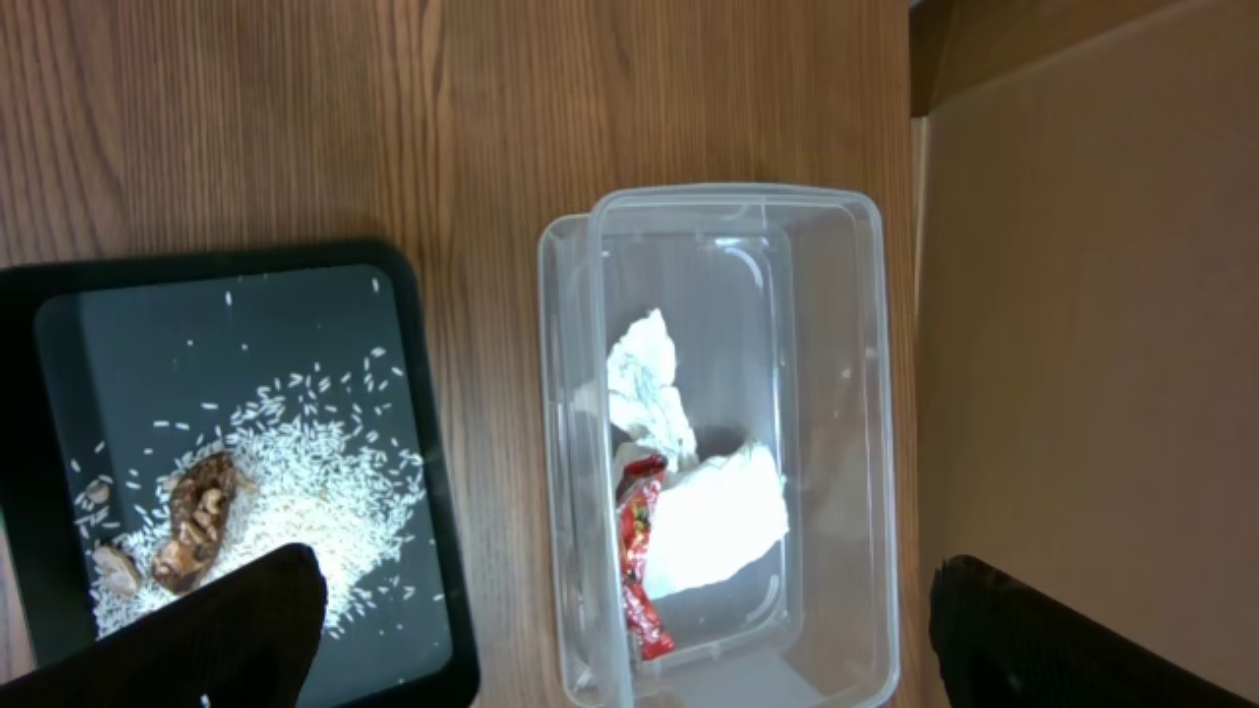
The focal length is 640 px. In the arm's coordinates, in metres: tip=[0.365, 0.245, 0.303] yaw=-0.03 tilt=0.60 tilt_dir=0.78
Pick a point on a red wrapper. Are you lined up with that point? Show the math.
Red wrapper: pixel (640, 484)
Spot straight below the gripper: (405, 396)
Offset right in the picture ≈ 0.125 m
Offset up in the picture ≈ -0.050 m
Picture right, in the arm's axes = (cos(yaw), sin(yaw)) = (cos(-0.03), sin(-0.03)) = (1.000, -0.030)
Picture up, in the arm's axes = (-sin(yaw), cos(yaw)) = (0.030, 1.000)
Move = offset right × picture right + offset up × picture up = 0.125 × (1.000, -0.030) + (-0.050) × (0.030, 1.000) = (0.123, -0.054) m
New position = tip + move = (0.365, 0.245) + (0.123, -0.054) = (0.488, 0.191) m
Length of the move = √(0.123² + (-0.054)²) = 0.134 m
Lined up (within 0.02 m)? 0.134 ≥ 0.02, so no
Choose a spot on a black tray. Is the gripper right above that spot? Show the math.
Black tray: pixel (42, 484)
Spot straight below the gripper: (405, 396)
Offset right in the picture ≈ -0.166 m
Offset up in the picture ≈ -0.037 m
Picture right, in the arm's axes = (cos(yaw), sin(yaw)) = (cos(-0.03), sin(-0.03)) = (1.000, -0.030)
Picture up, in the arm's axes = (-sin(yaw), cos(yaw)) = (0.030, 1.000)
Move = offset right × picture right + offset up × picture up = -0.166 × (1.000, -0.030) + (-0.037) × (0.030, 1.000) = (-0.167, -0.032) m
New position = tip + move = (0.365, 0.245) + (-0.167, -0.032) = (0.198, 0.213) m
Length of the move = √((-0.167)² + (-0.032)²) = 0.170 m
Lined up (within 0.02 m)? 0.170 ≥ 0.02, so no
